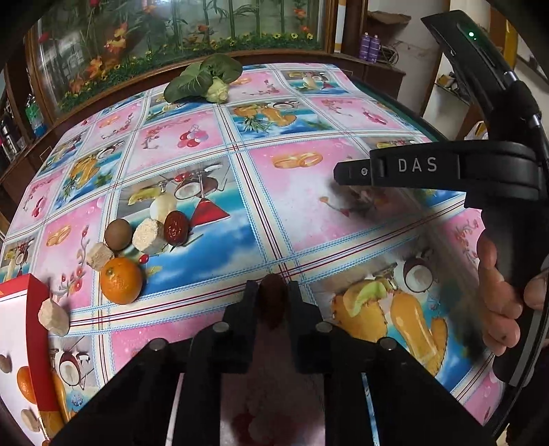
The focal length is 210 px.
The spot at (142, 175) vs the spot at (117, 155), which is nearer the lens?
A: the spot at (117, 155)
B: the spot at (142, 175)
B

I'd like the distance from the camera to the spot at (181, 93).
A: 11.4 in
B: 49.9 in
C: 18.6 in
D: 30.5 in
A

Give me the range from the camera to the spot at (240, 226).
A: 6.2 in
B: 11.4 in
A

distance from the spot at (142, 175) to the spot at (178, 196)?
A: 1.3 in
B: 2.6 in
B

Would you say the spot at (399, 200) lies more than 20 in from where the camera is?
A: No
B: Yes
A

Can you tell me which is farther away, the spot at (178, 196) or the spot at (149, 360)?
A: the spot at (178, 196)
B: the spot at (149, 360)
A

